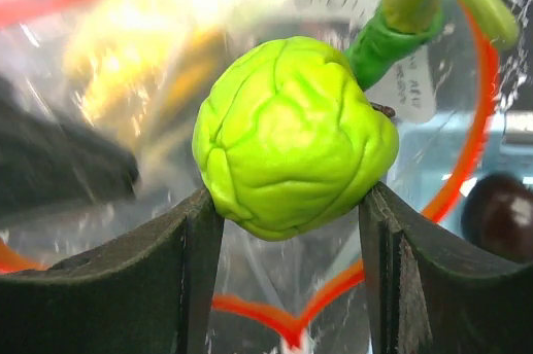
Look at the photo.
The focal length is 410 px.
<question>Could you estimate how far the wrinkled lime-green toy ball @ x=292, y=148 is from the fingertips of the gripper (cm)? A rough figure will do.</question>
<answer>Close to 4 cm.</answer>
